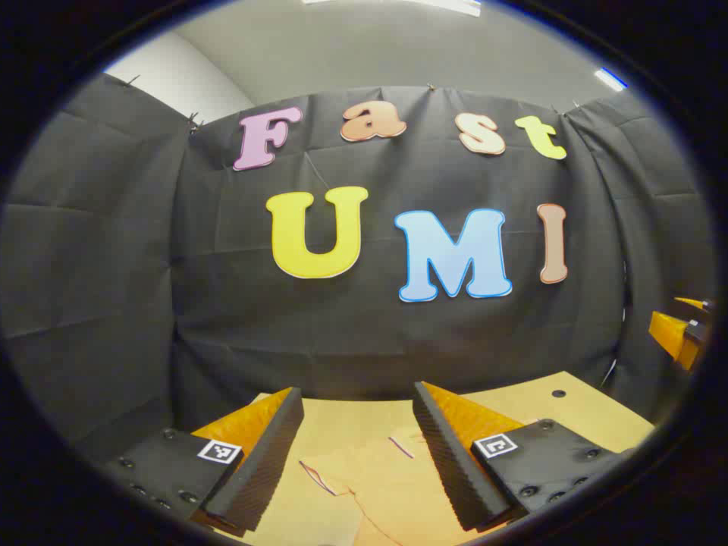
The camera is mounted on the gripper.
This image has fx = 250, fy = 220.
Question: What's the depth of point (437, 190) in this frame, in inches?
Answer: Looks like 34.4 in.

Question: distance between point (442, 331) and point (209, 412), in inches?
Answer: Around 43.9 in.

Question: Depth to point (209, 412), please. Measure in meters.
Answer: The depth is 0.787 m.

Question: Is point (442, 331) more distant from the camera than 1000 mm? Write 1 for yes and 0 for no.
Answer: 0

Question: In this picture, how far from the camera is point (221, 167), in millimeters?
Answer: 1001 mm.

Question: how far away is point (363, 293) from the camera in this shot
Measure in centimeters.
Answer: 82.4 cm from the camera.

